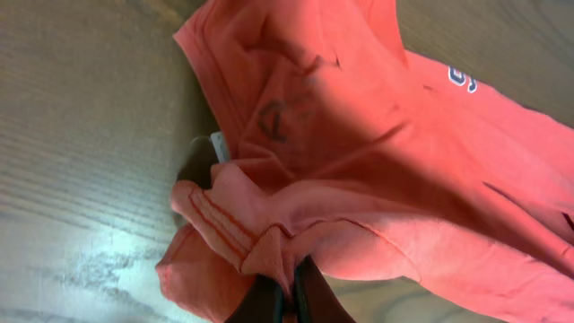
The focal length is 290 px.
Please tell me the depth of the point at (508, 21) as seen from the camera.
Roughly 39.1 centimeters from the viewpoint.

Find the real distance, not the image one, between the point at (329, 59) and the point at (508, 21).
About 29.7 centimeters apart.

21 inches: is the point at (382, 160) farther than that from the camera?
no

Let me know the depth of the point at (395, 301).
Somewhere near 35.1 centimeters.

